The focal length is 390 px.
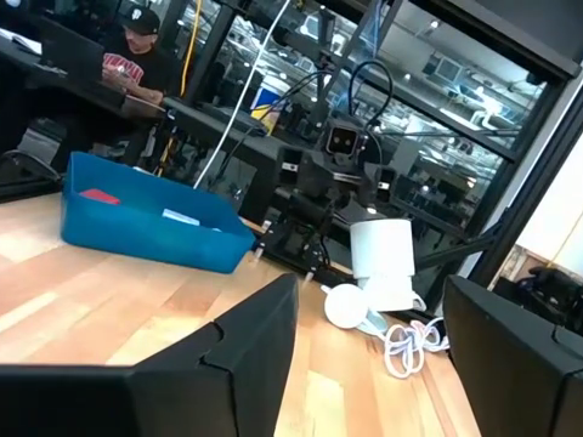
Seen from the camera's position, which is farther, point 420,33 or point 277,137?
point 420,33

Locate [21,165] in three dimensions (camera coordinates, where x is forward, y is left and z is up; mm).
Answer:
(608, 387, 76)

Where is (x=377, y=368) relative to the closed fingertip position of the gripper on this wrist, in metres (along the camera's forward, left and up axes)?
(0.454, -0.104, -0.199)

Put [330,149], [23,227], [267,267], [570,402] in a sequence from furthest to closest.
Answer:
[267,267] > [330,149] > [23,227] > [570,402]

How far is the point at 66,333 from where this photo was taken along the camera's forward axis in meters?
0.37

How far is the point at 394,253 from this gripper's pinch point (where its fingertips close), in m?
0.54

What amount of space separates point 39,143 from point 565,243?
12.063 ft

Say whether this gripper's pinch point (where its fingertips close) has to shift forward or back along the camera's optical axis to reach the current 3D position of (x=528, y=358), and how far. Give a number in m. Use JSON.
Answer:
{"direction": "back", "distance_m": 0.045}

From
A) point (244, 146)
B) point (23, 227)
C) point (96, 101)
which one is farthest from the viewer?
point (96, 101)

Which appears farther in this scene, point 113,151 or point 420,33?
point 420,33

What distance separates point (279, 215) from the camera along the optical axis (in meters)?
0.79

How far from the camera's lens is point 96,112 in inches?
91.16

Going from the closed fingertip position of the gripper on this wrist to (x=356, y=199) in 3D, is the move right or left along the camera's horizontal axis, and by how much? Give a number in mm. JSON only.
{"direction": "right", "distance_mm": 84}

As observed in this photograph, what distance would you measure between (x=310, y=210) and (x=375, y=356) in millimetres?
289

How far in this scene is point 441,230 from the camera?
3.48 m

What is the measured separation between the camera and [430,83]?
3.23 meters

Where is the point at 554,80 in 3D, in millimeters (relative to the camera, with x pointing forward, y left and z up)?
(2997, -2149, 1131)

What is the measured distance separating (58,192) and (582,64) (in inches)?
142.39

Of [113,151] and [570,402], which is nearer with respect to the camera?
[570,402]

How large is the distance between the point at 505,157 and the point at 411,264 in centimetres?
313.8

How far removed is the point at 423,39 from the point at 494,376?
361.9 centimetres

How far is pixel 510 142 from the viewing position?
10.503 ft

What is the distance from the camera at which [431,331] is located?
0.71 meters

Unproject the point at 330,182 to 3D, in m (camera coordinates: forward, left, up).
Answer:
(0.590, -0.061, 0.054)

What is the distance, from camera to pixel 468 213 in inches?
134.72

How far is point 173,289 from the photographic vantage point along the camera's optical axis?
0.52m

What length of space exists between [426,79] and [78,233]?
10.814ft
